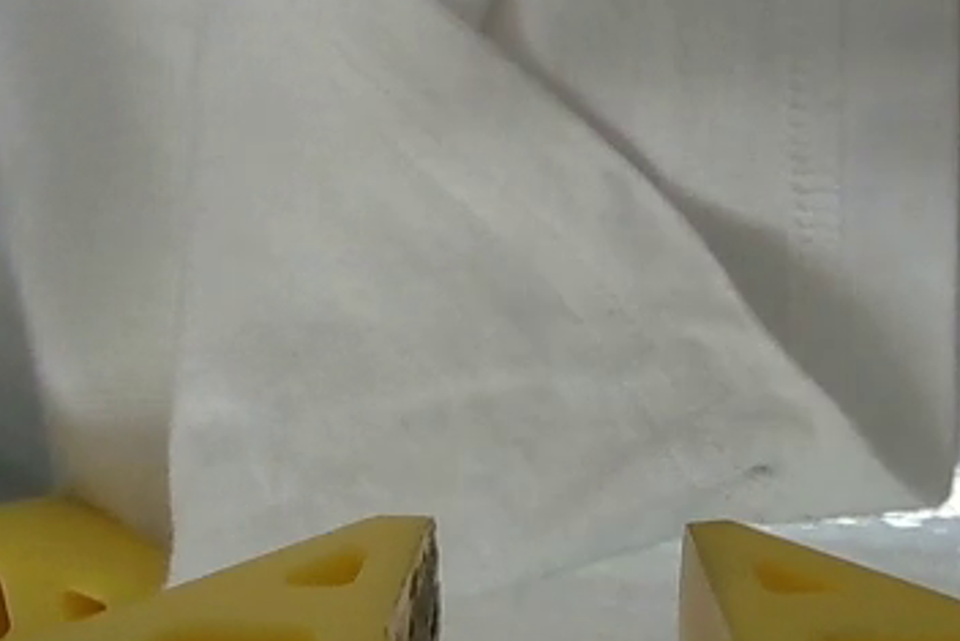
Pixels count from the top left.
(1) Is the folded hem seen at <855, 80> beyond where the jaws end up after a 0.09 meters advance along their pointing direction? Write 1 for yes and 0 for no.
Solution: 0
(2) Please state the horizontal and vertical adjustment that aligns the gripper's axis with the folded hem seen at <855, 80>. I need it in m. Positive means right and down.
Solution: (0.035, -0.027)
